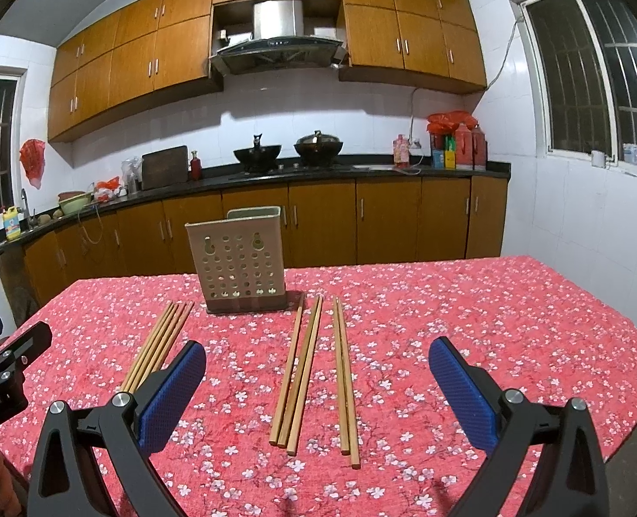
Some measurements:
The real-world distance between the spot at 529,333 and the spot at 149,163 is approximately 232.0 cm.
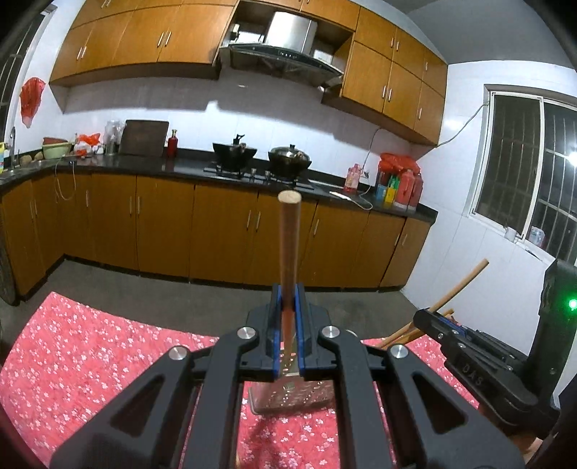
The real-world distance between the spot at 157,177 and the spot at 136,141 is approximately 66.8 cm.
